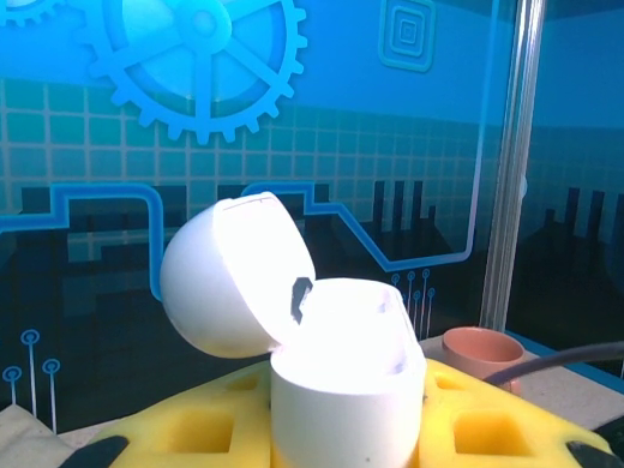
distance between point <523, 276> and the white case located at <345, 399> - 947 mm
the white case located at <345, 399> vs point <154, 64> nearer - the white case located at <345, 399>
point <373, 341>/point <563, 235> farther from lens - point <563, 235>
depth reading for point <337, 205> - 721 mm
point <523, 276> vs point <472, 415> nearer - point <472, 415>
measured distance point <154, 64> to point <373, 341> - 560 mm
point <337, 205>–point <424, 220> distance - 190 mm
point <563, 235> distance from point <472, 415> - 874 mm
